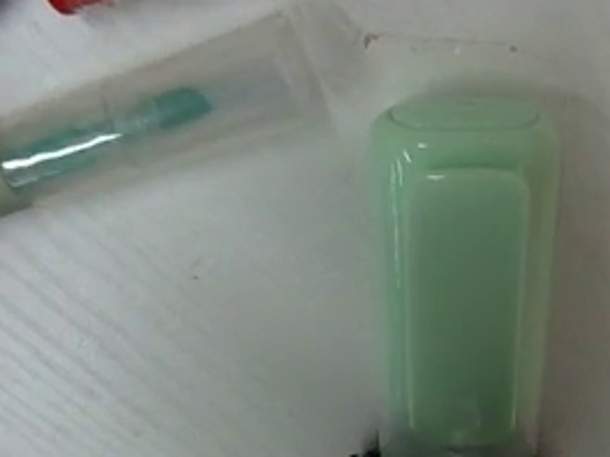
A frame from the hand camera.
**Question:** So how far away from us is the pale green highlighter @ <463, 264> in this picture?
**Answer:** Approximately 11.1cm

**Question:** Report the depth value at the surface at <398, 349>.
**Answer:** Approximately 12.0cm

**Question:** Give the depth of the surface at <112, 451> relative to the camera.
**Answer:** Approximately 14.9cm

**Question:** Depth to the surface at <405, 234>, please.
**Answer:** Approximately 11.1cm

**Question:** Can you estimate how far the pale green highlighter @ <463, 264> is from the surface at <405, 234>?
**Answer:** Approximately 0.8cm

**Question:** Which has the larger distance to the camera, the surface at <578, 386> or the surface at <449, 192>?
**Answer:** The surface at <578, 386>

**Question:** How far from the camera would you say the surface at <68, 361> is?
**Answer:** Approximately 14.2cm

